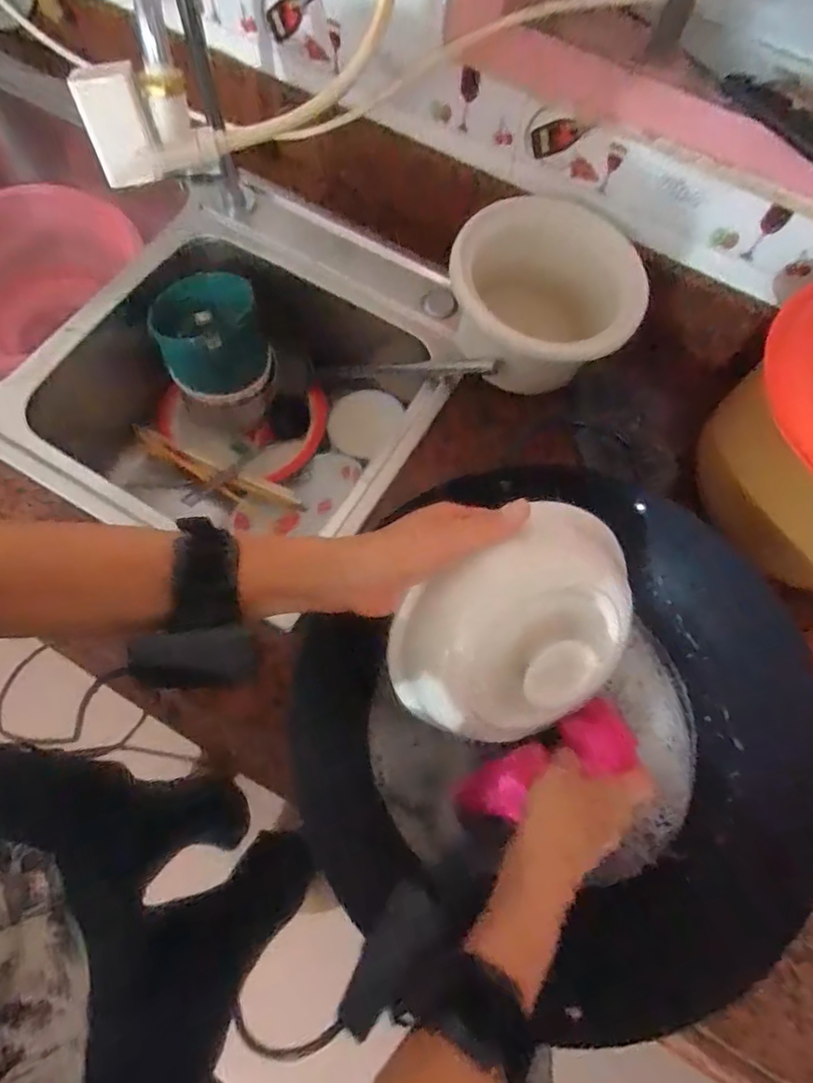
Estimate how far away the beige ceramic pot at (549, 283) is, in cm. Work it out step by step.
Endpoints: (449, 282), (649, 282)
Physical span ~ 19.8 cm
Span in pixels = 649 - 449 = 200 px
Focal length ~ 600 px
Depth = focal length * physical span / span in pixels = 600 * 19.8 / 200 = 59.4 cm
